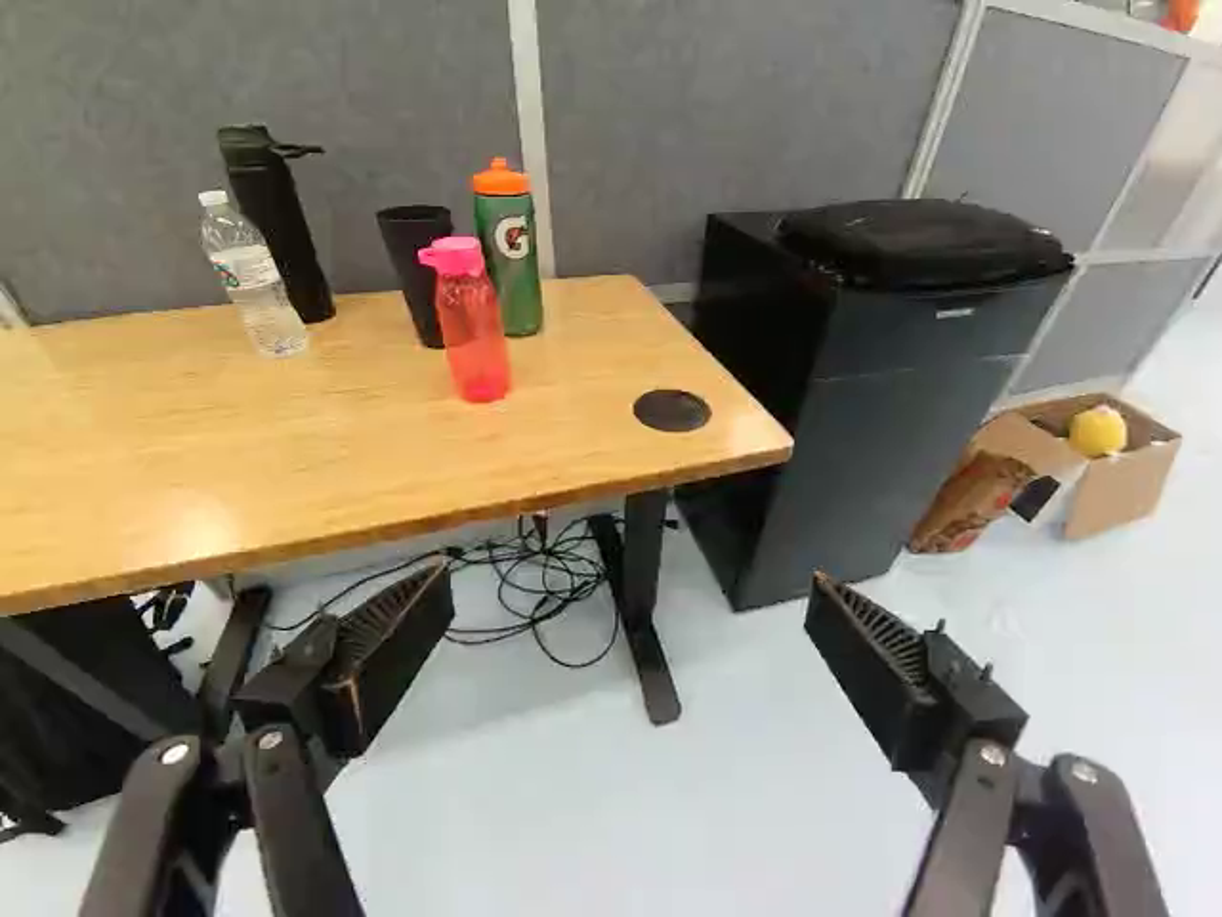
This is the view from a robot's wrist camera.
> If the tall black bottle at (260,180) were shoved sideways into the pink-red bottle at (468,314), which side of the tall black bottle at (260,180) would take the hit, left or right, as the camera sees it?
right
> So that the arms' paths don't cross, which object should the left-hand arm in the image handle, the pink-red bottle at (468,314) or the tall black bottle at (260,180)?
the tall black bottle
